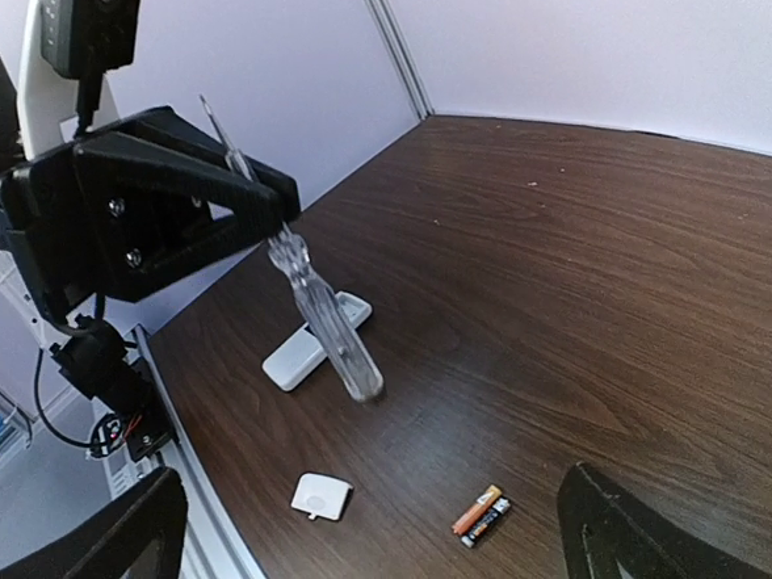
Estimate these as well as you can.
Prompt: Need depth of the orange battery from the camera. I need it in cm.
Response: 28.0

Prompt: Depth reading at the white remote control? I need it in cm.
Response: 46.2

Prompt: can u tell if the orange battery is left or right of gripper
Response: right

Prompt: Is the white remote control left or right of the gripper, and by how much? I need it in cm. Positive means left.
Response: 7.8

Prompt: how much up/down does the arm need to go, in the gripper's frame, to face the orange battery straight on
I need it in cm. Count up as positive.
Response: -17.8

